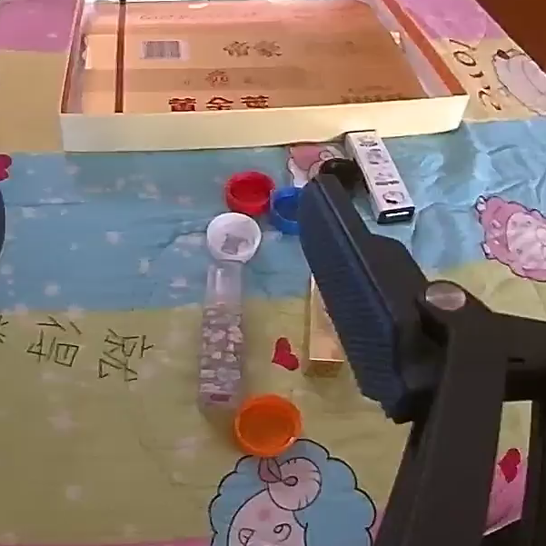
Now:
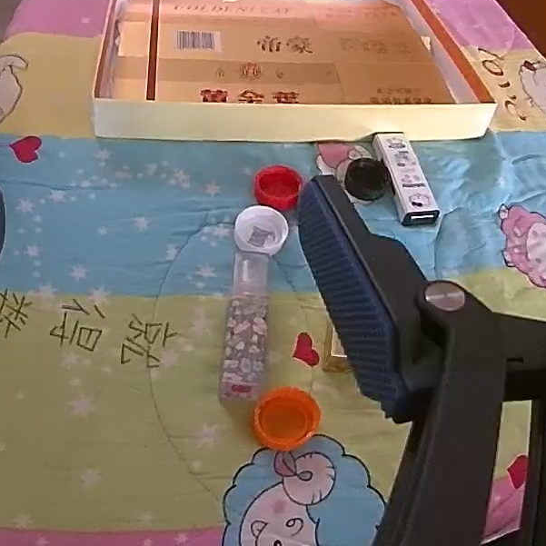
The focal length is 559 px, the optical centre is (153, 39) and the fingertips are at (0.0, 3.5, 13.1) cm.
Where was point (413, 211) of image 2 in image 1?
[388, 209]
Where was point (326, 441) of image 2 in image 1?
[310, 446]
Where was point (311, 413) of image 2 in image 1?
[292, 419]
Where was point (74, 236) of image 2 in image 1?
[47, 253]
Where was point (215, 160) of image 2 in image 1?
[186, 169]
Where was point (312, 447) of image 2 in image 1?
[296, 452]
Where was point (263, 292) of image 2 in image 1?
[237, 301]
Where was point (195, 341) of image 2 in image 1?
[172, 352]
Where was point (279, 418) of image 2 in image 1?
[261, 425]
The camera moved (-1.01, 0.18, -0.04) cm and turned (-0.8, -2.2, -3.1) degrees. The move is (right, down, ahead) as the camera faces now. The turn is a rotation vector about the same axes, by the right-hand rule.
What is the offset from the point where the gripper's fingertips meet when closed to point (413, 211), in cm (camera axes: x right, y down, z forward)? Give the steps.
Same point in image 1: (388, 209)
Lens distortion: too large to triangulate
Depth by eye: about 30.4 cm
Right of the camera: about 15.9 cm
Down from the camera: about 10.5 cm
From the fingertips = (right, down, depth) - fingertips = (15.9, 10.5, 30.4) - (0.0, 3.5, 13.1) = (15.9, 7.0, 17.3) cm
Between the fingers? no
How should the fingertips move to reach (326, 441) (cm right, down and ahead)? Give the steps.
Same point in image 1: (310, 446)
Lens distortion: too large to triangulate
Depth by eye: about 19.6 cm
Right of the camera: about 7.8 cm
Down from the camera: about 18.2 cm
From the fingertips = (right, down, depth) - fingertips = (7.8, 18.2, 19.6) - (0.0, 3.5, 13.1) = (7.8, 14.7, 6.5) cm
Between the fingers? no
